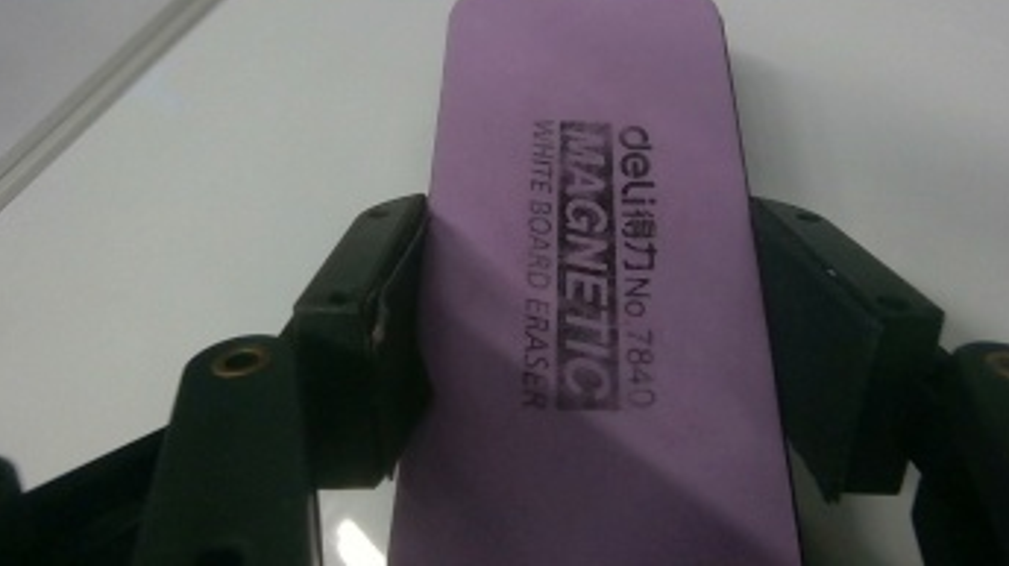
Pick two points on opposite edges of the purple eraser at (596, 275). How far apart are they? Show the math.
True size ≈ 4.3 cm
Edges: (426, 275), (755, 275)
Size in the image = 755 − 426 = 329 px
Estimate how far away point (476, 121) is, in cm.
9.4
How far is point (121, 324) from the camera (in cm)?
16.1
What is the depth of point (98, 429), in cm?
14.8
